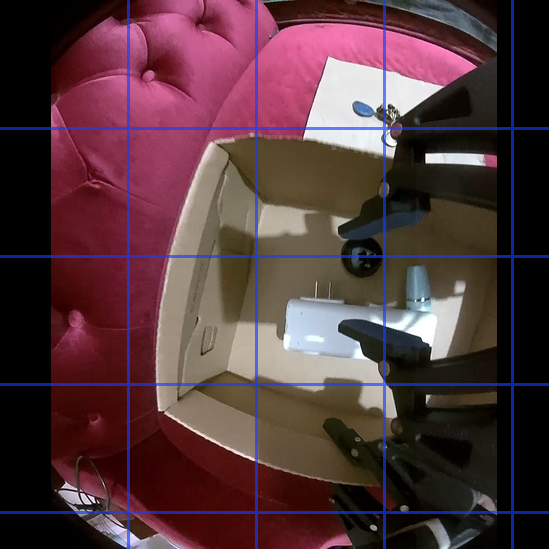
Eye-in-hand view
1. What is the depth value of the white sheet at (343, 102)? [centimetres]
Around 20 cm
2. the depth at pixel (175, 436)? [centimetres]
Around 28 cm
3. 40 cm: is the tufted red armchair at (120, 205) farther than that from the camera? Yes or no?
No
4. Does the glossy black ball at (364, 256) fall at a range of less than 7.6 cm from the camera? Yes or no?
No
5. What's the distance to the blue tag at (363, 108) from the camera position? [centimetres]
Around 19 cm
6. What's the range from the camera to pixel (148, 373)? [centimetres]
Around 28 cm
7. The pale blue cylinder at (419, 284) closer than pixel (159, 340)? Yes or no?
No
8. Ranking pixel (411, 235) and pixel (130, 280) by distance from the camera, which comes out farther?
Pixel (130, 280)
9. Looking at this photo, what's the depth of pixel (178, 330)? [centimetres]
Around 14 cm
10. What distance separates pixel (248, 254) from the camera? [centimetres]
Around 22 cm
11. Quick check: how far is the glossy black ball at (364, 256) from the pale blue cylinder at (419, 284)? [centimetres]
Around 6 cm
